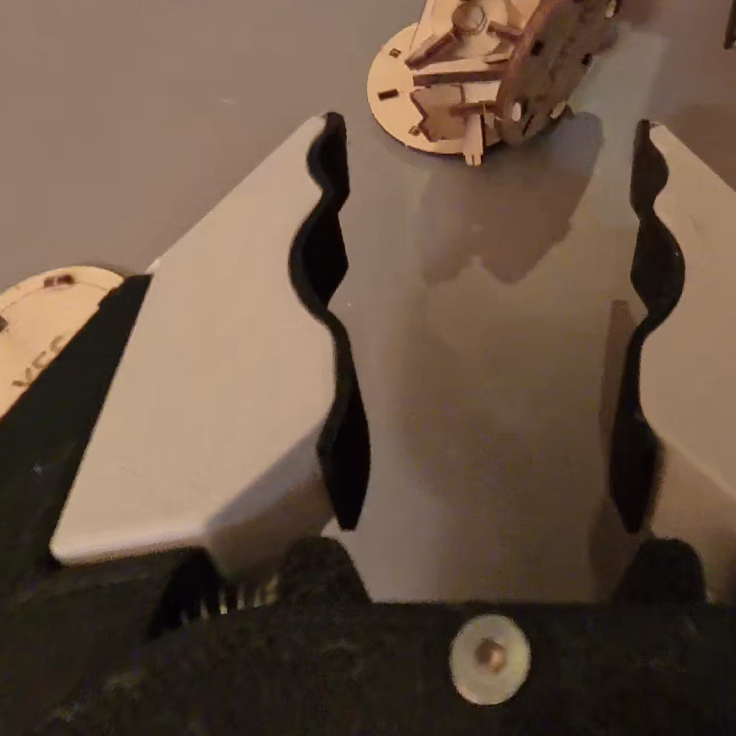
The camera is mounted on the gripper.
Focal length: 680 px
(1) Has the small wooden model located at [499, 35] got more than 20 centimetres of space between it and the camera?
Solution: no
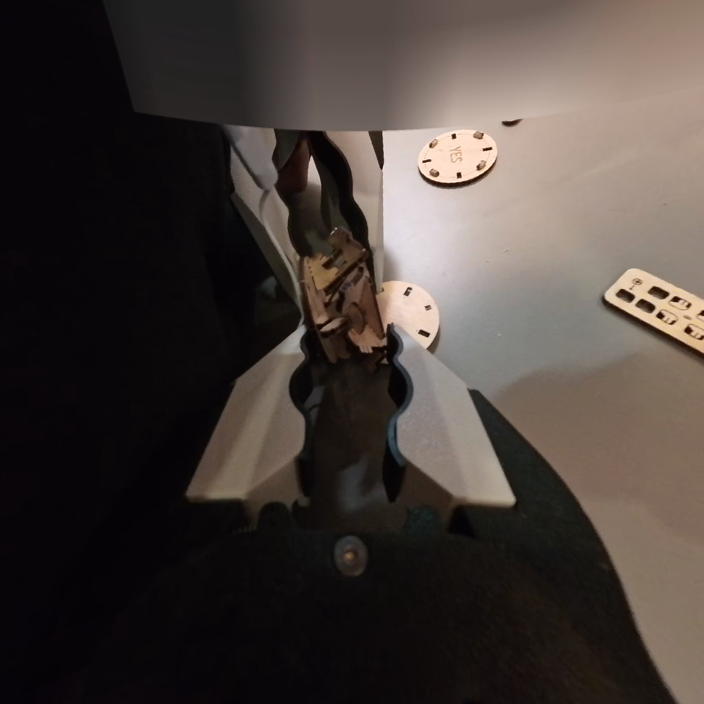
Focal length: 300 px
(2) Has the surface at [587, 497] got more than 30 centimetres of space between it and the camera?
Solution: no
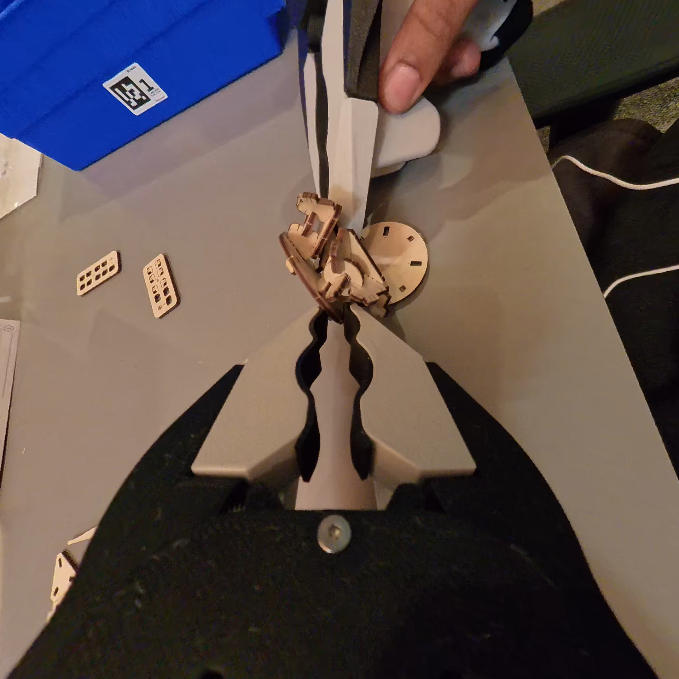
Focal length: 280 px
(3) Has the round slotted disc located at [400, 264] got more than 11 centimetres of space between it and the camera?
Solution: yes
